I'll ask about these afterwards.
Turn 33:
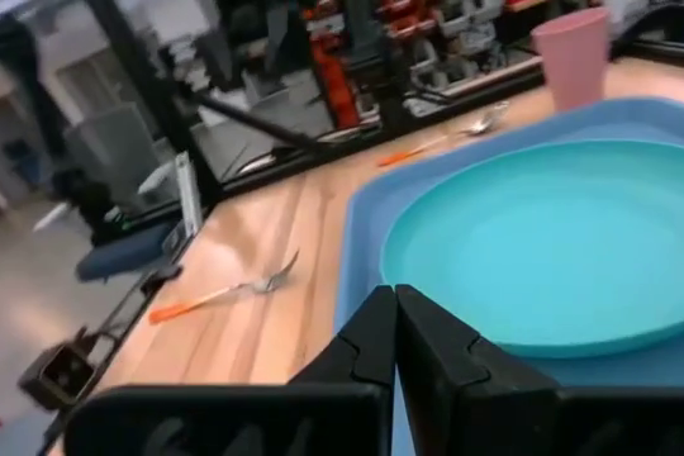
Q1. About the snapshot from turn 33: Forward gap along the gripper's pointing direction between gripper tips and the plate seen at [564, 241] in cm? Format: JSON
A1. {"value_cm": 20.8}

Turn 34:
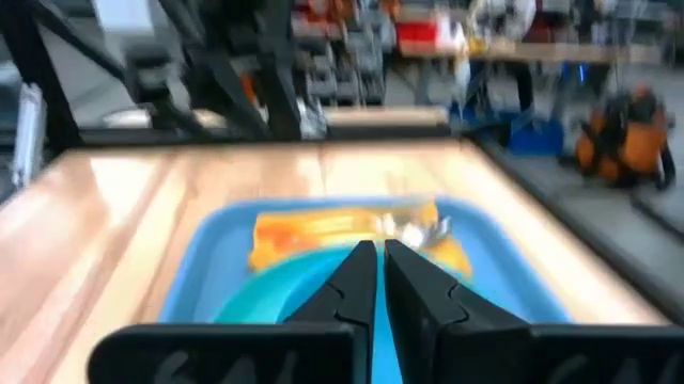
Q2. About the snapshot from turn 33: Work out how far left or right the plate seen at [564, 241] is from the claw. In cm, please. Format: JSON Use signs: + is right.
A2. {"right_cm": 15.9}

